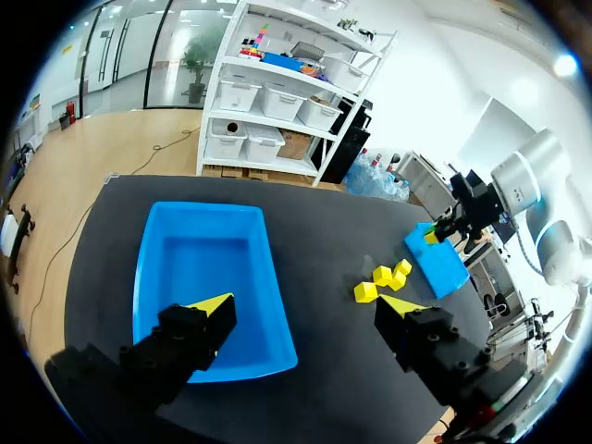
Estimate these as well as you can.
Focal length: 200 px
At what distance from the camera does pixel <388, 92> appear? Give it in mm.
1768 mm
Tell me the distance between the camera and pixel <419, 323>. Give it in mm.
64 mm
Ranking pixel <244, 243> and pixel <168, 282> by distance from the camera, which comes out farther?
Pixel <244, 243>
Give me the depth of pixel <392, 191>. Give it in mm.
1725 mm
Judging from the image, how far is pixel <392, 191> from pixel <168, 282>? Give it in mm.
1874 mm
Distance, pixel <374, 370> to pixel <244, 243>? Give it in mm.
315 mm
I'm wondering how far pixel <356, 225> is from pixel <388, 92>. Give it in mm.
2223 mm
